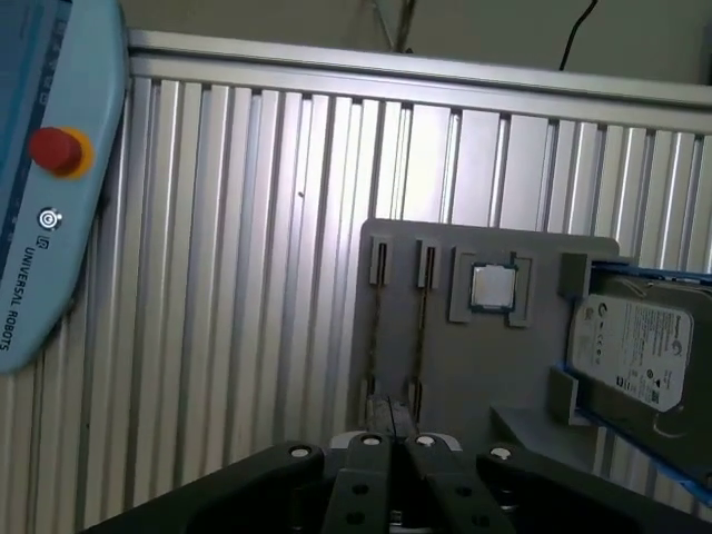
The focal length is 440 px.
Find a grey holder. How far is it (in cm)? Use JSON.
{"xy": [491, 367], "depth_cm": 35.1}
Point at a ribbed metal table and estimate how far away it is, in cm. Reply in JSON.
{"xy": [257, 278], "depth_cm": 35.4}
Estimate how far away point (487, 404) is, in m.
0.35
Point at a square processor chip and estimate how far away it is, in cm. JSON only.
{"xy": [493, 287], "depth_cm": 33.6}
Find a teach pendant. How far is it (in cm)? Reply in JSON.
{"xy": [51, 168], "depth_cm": 29.6}
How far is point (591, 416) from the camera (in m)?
0.31
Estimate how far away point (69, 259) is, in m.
0.32
